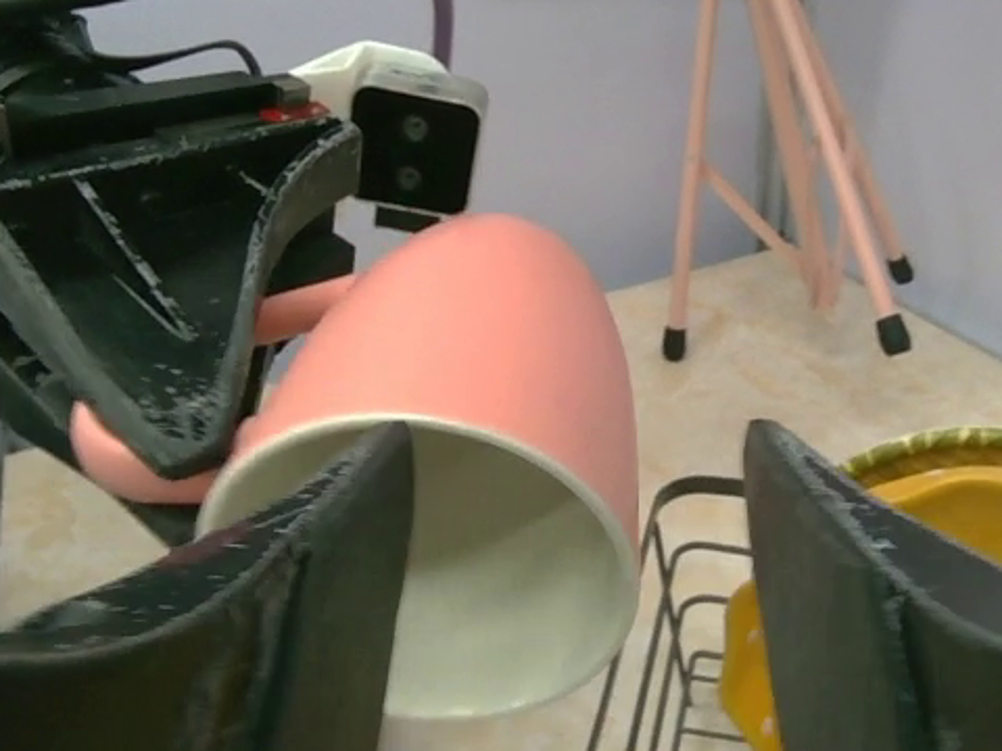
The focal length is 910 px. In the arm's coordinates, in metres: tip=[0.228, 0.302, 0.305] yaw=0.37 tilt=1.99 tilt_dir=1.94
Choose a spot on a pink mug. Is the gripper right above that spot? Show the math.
Pink mug: pixel (460, 343)
Where the gripper would land: (582, 480)
Gap right in the image ≈ -0.023 m
Gap up in the image ≈ 0.026 m
Image right, in the arm's axes = (cos(yaw), sin(yaw)) = (cos(0.37), sin(0.37)) = (0.932, 0.362)
Image up, in the arm's axes = (-sin(yaw), cos(yaw)) = (-0.362, 0.932)
Move = gap right × image right + gap up × image up = -0.023 × (0.932, 0.362) + 0.026 × (-0.362, 0.932) = (-0.031, 0.016) m
New position = tip + move = (0.228, 0.302) + (-0.031, 0.016) = (0.197, 0.318) m
Distance to move = √((-0.031)² + 0.016²) = 0.035 m
Lined up (within 0.02 m)? 0.035 ≥ 0.02, so no
